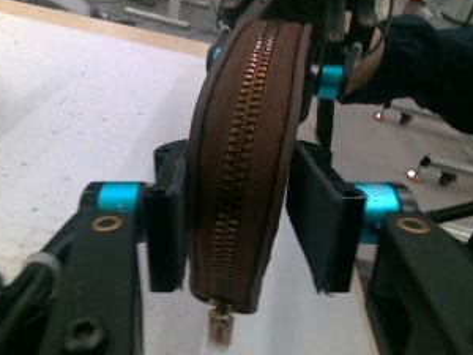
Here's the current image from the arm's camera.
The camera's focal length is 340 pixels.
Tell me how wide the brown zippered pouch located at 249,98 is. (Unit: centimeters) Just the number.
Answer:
2.9
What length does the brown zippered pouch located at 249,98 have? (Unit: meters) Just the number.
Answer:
0.094
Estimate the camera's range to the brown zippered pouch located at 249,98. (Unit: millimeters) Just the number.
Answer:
94
